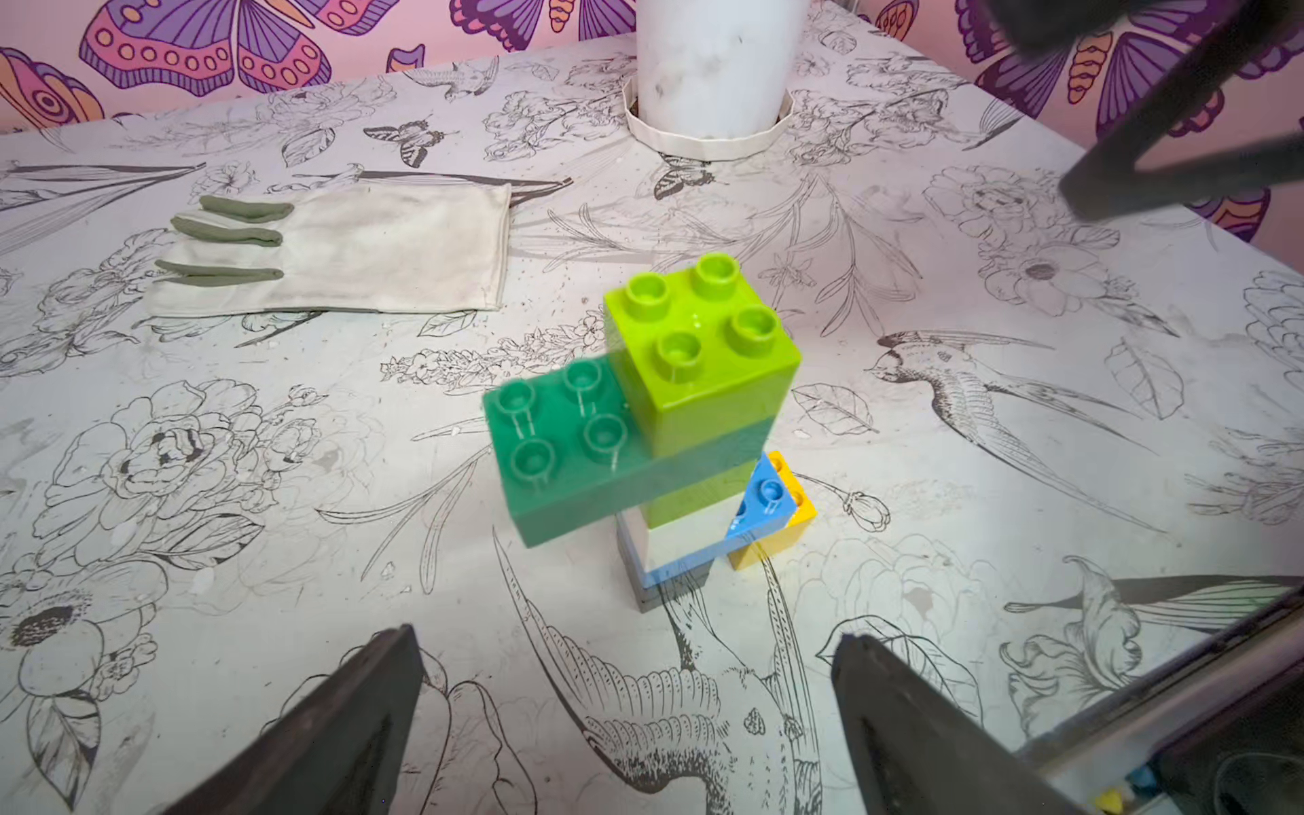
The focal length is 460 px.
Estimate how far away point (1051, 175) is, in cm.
40.2
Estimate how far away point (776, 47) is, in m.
0.351
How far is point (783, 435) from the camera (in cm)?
25.8
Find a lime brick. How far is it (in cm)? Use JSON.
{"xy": [703, 352], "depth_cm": 9.2}
